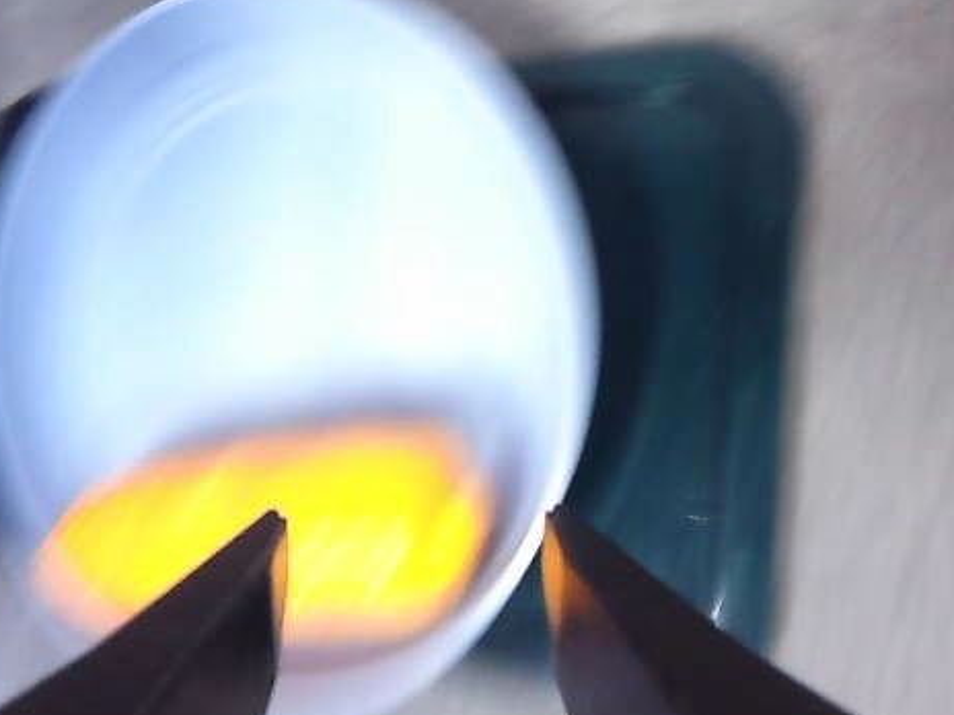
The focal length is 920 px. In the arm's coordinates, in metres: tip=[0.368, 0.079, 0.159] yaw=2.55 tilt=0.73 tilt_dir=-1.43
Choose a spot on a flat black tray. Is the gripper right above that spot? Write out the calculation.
Flat black tray: at (685, 342)
Going straight down, the gripper lands at: (662, 502)
Gap right in the image ≈ 0.008 m
Gap up in the image ≈ 0.038 m
Image right, in the arm's axes = (cos(yaw), sin(yaw)) = (cos(2.55), sin(2.55)) = (-0.830, 0.558)
Image up, in the arm's axes = (-sin(yaw), cos(yaw)) = (-0.558, -0.830)
Move = gap right * image right + gap up * image up = 0.008 * (-0.830, 0.558) + 0.038 * (-0.558, -0.830) = (-0.028, -0.027) m
Goal = tip + move = (0.368, 0.079) + (-0.028, -0.027) = (0.340, 0.052) m
Distance to move = sqrt((-0.028)^2 + (-0.027)^2) = 0.039 m
Lined up (within 0.02 m)? 0.039 >= 0.02, so no
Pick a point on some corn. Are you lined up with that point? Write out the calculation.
Corn: at (356, 520)
Going straight down, the gripper lands at: (662, 502)
Gap right in the image ≈ -0.054 m
Gap up in the image ≈ -0.005 m
Image right, in the arm's axes = (cos(yaw), sin(yaw)) = (cos(2.55), sin(2.55)) = (-0.830, 0.558)
Image up, in the arm's axes = (-sin(yaw), cos(yaw)) = (-0.558, -0.830)
Move = gap right * image right + gap up * image up = -0.054 * (-0.830, 0.558) + (-0.005) * (-0.558, -0.830) = (0.048, -0.026) m
Goal = tip + move = (0.368, 0.079) + (0.048, -0.026) = (0.416, 0.053) m
Distance to move = sqrt(0.048^2 + (-0.026)^2) = 0.055 m
Lined up (within 0.02 m)? 0.055 >= 0.02, so no
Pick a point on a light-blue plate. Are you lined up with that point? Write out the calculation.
Light-blue plate: at (276, 196)
Going straight down, the gripper lands at: (662, 502)
Gap right in the image ≈ -0.108 m
Gap up in the image ≈ 0.085 m
Image right, in the arm's axes = (cos(yaw), sin(yaw)) = (cos(2.55), sin(2.55)) = (-0.830, 0.558)
Image up, in the arm's axes = (-sin(yaw), cos(yaw)) = (-0.558, -0.830)
Move = gap right * image right + gap up * image up = -0.108 * (-0.830, 0.558) + 0.085 * (-0.558, -0.830) = (0.042, -0.131) m
Goal = tip + move = (0.368, 0.079) + (0.042, -0.131) = (0.410, -0.052) m
Distance to move = sqrt(0.042^2 + (-0.131)^2) = 0.138 m
Lined up (within 0.02 m)? 0.138 >= 0.02, so no
